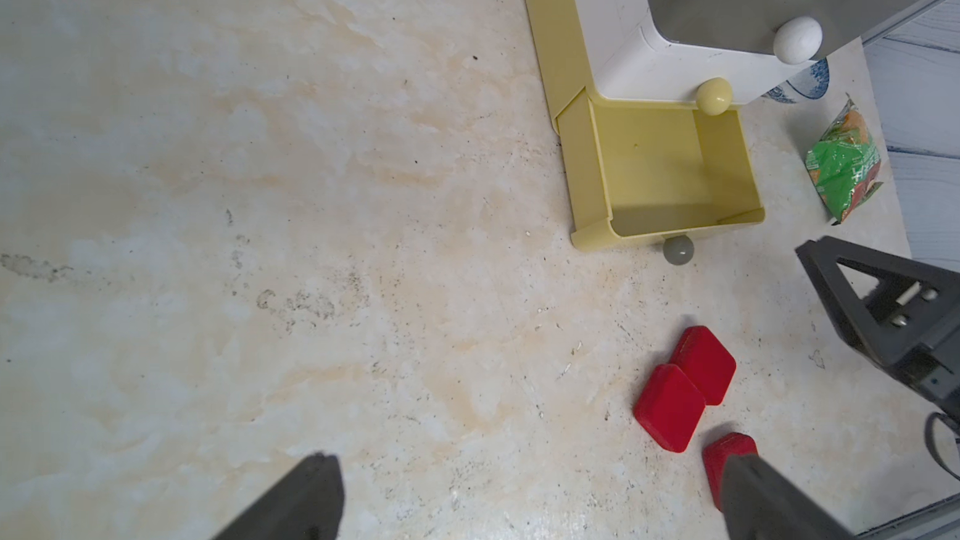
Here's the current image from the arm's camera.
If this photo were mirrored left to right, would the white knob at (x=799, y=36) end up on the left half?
yes
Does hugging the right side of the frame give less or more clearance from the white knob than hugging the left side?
less
